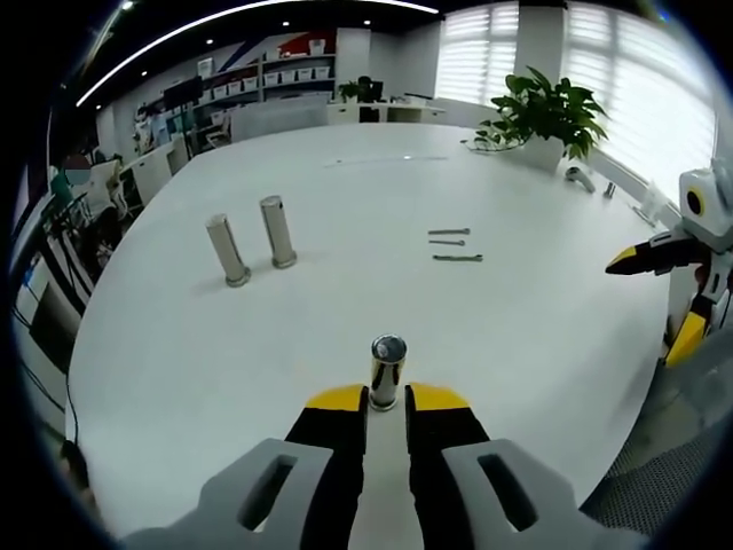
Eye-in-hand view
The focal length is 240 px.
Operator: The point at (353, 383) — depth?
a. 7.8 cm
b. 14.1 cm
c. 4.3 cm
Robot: b
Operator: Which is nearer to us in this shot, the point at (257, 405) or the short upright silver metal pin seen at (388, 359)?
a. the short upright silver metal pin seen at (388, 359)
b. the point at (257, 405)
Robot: a
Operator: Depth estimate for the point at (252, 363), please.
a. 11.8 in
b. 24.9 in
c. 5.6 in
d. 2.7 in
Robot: c
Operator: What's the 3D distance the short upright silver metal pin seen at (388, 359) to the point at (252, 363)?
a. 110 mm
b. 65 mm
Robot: a
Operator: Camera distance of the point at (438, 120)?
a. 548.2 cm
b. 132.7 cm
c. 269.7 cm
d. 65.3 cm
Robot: c
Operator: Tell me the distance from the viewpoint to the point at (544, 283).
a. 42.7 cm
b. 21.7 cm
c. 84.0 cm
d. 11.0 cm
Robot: b
